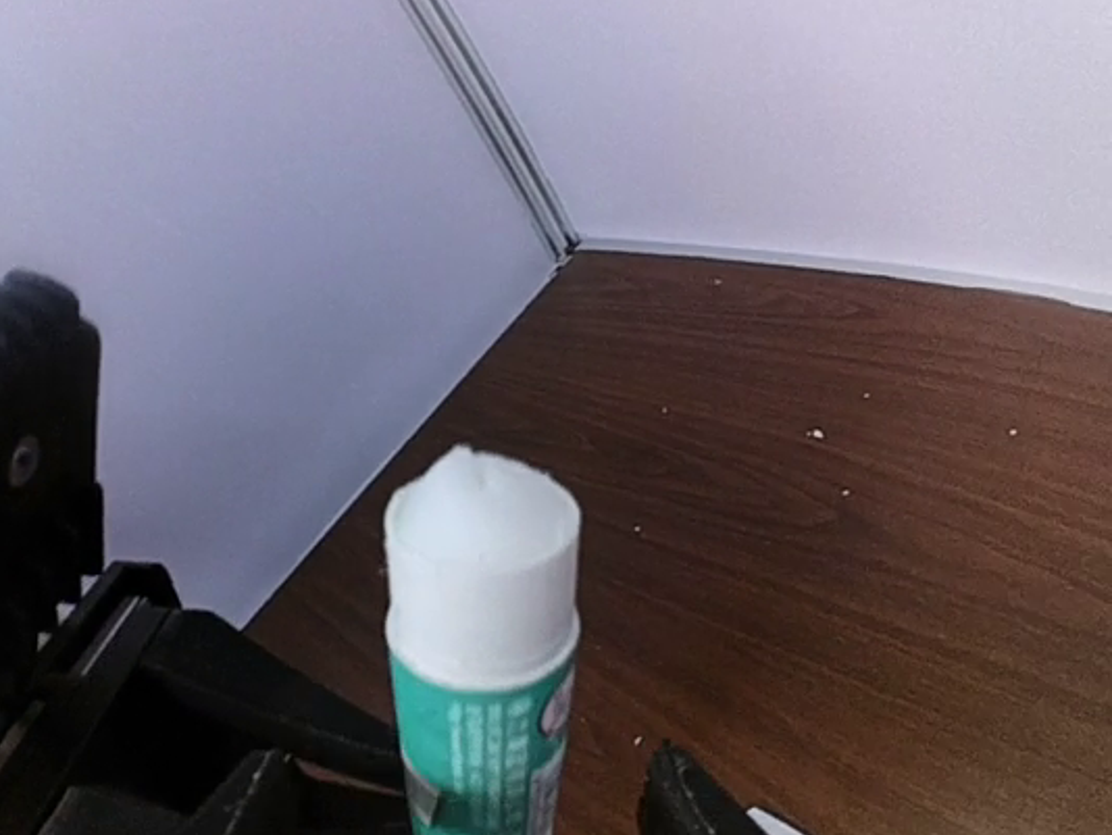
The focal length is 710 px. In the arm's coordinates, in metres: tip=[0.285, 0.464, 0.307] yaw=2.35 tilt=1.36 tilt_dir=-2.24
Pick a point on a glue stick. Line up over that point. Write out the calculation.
Glue stick: pixel (484, 529)
Spot straight below the gripper: (466, 789)
Error right in the picture ≈ 0.025 m
Error up in the picture ≈ 0.009 m
Picture right, in the arm's axes = (cos(yaw), sin(yaw)) = (cos(2.35), sin(2.35)) = (-0.703, 0.711)
Picture up, in the arm's axes = (-sin(yaw), cos(yaw)) = (-0.711, -0.703)
Move = error right × picture right + error up × picture up = 0.025 × (-0.703, 0.711) + 0.009 × (-0.711, -0.703) = (-0.024, 0.011) m
Target = tip + move = (0.285, 0.464) + (-0.024, 0.011) = (0.261, 0.475) m
Distance to move = √((-0.024)² + 0.011²) = 0.026 m
Lined up to begin with (within 0.02 m)? 0.026 ≥ 0.02, so no
